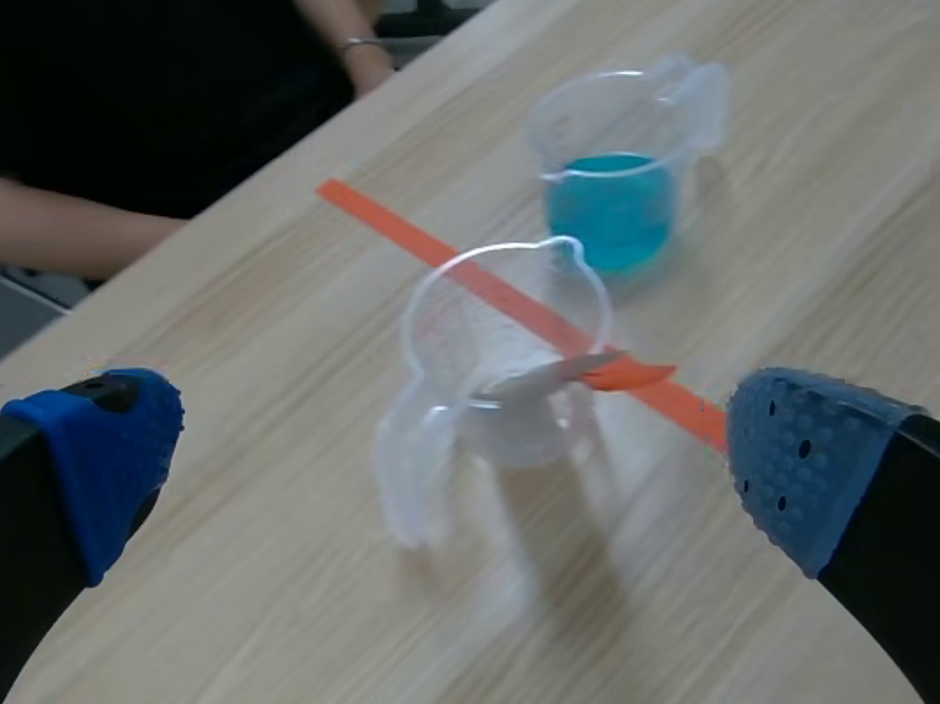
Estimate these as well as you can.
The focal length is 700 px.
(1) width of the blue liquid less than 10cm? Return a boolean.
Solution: True
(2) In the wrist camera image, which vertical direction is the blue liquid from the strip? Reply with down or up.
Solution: Up.
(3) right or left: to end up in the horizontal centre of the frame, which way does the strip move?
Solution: Left.
